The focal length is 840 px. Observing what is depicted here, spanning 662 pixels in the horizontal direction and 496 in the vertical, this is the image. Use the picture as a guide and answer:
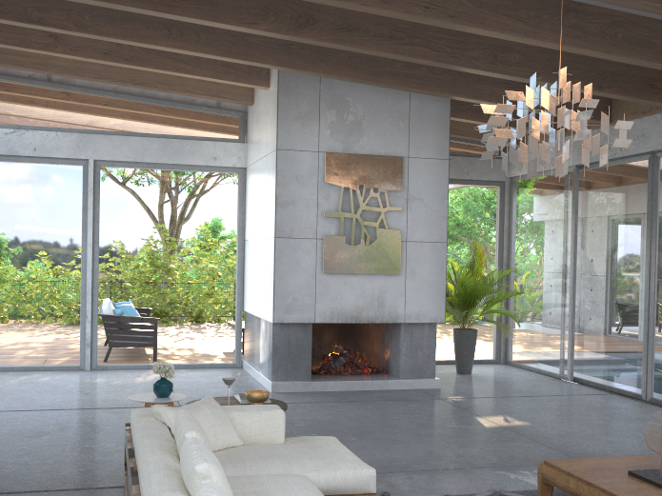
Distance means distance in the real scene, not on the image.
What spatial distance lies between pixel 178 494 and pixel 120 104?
8.37 m

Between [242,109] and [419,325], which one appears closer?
[419,325]

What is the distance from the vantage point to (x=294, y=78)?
30.8 feet

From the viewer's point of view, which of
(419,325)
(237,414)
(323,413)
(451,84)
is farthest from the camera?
(419,325)

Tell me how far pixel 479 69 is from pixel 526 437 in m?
3.44

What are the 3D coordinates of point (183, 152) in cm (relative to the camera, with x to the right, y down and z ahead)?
(-192, -124, 1115)

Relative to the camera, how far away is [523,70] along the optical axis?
8127 mm

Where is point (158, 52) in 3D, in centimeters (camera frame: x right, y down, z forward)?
(-190, -215, 949)

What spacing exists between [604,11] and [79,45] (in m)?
5.47

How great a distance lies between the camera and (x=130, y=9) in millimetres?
7264

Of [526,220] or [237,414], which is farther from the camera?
[526,220]

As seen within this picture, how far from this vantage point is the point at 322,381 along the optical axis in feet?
31.1

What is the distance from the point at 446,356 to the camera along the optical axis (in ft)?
39.8

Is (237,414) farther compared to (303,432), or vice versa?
(303,432)

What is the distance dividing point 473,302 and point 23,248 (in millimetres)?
5748

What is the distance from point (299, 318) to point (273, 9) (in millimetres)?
3441

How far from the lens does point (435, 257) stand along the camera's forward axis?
9.81 metres

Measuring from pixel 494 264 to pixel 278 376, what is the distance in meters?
4.32

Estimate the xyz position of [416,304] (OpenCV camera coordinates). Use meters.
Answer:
(0.99, 0.65, 9.74)

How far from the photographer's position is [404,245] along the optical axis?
971 cm

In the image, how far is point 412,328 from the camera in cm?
987

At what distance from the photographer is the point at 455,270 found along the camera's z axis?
11093mm

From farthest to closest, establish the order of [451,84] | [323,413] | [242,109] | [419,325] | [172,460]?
[242,109]
[419,325]
[451,84]
[323,413]
[172,460]
